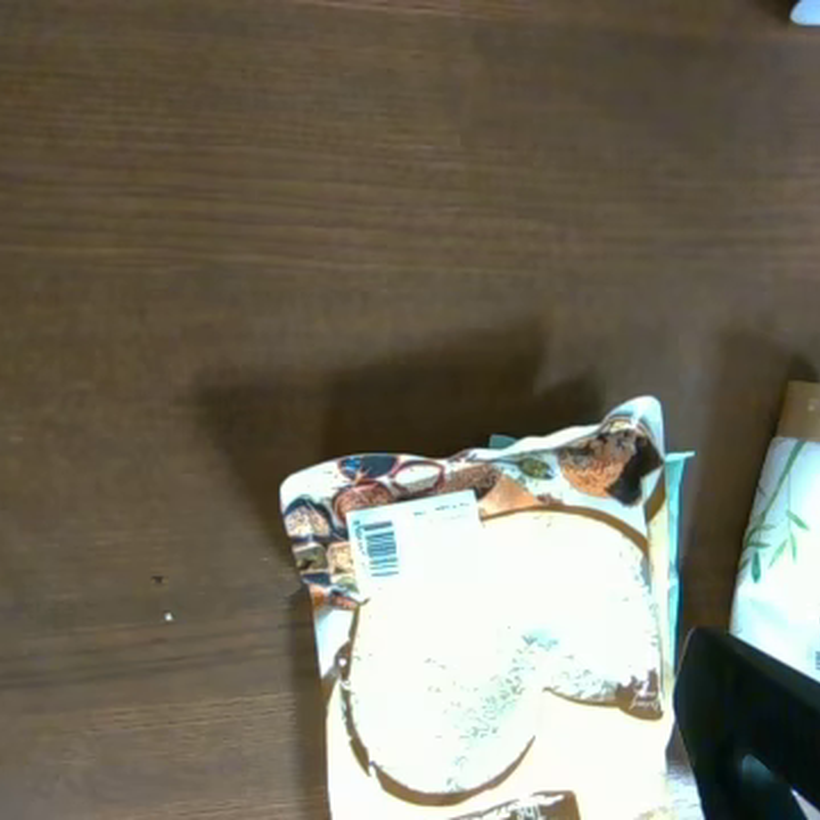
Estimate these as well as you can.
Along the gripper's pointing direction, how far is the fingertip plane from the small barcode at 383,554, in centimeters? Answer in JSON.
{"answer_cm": 15.7}
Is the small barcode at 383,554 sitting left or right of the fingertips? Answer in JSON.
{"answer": "right"}
